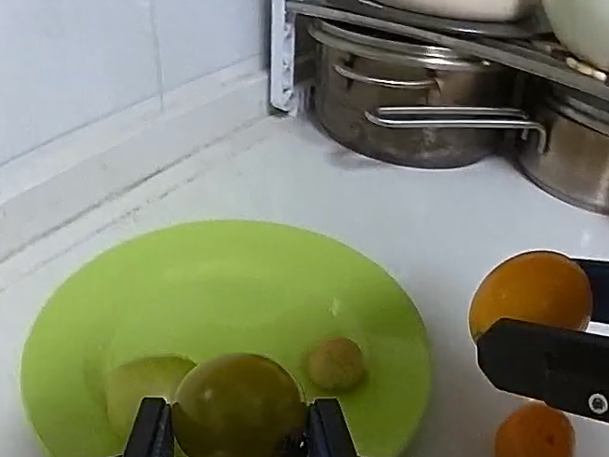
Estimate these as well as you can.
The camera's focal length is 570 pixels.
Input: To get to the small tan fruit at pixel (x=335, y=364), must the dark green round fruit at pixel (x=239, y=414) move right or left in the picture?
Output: right
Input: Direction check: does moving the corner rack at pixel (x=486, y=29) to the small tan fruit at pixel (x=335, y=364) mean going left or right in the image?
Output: left
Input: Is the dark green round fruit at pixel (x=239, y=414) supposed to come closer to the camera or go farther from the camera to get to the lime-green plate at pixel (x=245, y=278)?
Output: farther
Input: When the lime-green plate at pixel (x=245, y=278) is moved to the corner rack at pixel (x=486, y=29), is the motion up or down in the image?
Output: up
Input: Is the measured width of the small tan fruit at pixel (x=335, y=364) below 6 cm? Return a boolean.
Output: true
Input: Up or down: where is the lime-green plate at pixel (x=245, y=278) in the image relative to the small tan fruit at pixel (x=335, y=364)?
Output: up
